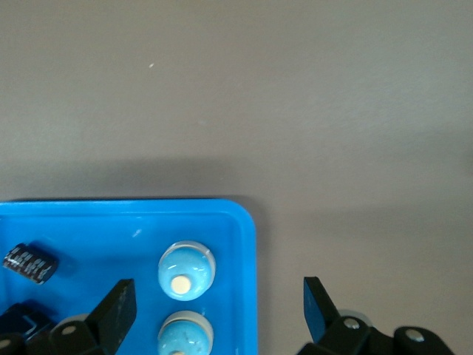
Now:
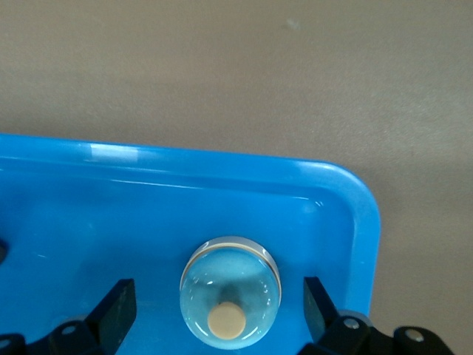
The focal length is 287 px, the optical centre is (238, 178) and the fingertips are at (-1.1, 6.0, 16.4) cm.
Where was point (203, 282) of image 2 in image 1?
[168, 266]
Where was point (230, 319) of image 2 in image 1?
[182, 284]
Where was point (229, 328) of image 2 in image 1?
[182, 288]
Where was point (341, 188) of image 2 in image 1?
[233, 212]
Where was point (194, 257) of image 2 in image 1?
[164, 254]
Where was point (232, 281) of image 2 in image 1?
[182, 265]
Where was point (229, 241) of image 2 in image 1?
[183, 243]
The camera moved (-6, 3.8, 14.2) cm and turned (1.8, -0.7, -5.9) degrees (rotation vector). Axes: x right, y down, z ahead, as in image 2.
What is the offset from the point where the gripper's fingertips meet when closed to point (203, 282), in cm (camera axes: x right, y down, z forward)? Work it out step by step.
Match in image 1: (168, 266)
Lens distortion: small
Corrected for the turn = (168, 266) rotated by (-1.8, 0.7, 5.9) degrees = (162, 268)
Parallax in x = 162 - 203 = -41 px
Pixels from centre = 162 - 238 = -76 px
Depth = (focal length · move right - pixels from centre · move ahead) / parallax = (287 · (-6) - (-76) · 14.2) / (-41) = (-1722 - (-1079.2)) / (-41) = -642.8 / (-41) = 15.7 cm
Right of the camera = (x - centre x) · depth / focal length = (203 - 238) · 15.7 / 287 = -1.9 cm
Down from the camera = (y - centre y) · depth / focal length = (282 - 178) · 15.7 / 287 = 5.7 cm
Offset = (right, down, depth) - fingertips = (-1.9, 5.7, 15.7) - (-1.1, 6.0, 16.4) = (-0.8, -0.3, -0.7) cm
Would the fingertips close on that exact spot? yes
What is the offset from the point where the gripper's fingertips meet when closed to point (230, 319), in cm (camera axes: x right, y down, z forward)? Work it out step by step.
Match in image 1: (182, 284)
Lens distortion: small
Corrected for the turn = (182, 284) rotated by (-1.8, 0.7, 5.9) degrees = (174, 288)
Parallax in x = 174 - 230 = -56 px
Pixels from centre = 174 - 238 = -64 px
Depth = (focal length · move right - pixels from centre · move ahead) / parallax = (287 · (-6) - (-64) · 14.2) / (-56) = (-1722 - (-908.8)) / (-56) = -813.2 / (-56) = 14.5 cm
Right of the camera = (x - centre x) · depth / focal length = (230 - 238) · 14.5 / 287 = -0.4 cm
Down from the camera = (y - centre y) · depth / focal length = (319 - 178) · 14.5 / 287 = 7.1 cm
Offset = (right, down, depth) - fingertips = (-0.4, 7.1, 14.5) - (-1.1, 6.0, 16.4) = (0.7, 1.1, -1.9) cm
Would the fingertips close on that exact spot? maybe
